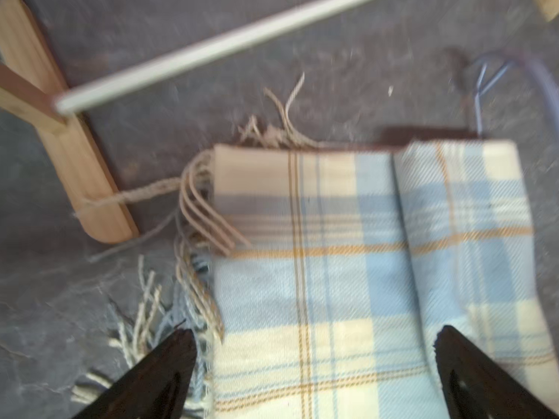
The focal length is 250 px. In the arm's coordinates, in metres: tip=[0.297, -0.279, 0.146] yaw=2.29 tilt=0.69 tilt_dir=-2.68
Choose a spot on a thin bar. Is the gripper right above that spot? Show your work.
Thin bar: pixel (136, 77)
Where the gripper would land: (284, 290)
Gap right in the picture ≈ -0.128 m
Gap up in the picture ≈ 0.168 m
Picture right, in the arm's axes = (cos(yaw), sin(yaw)) = (cos(2.29), sin(2.29)) = (-0.659, 0.752)
Picture up, in the arm's axes = (-sin(yaw), cos(yaw)) = (-0.752, -0.659)
Move = gap right × picture right + gap up × picture up = -0.128 × (-0.659, 0.752) + 0.168 × (-0.752, -0.659) = (-0.042, -0.207) m
Target = tip + move = (0.297, -0.279) + (-0.042, -0.207) = (0.255, -0.486) m
Distance to move = √((-0.042)² + (-0.207)²) = 0.211 m
Lined up (within 0.02 m)? 0.211 ≥ 0.02, so no
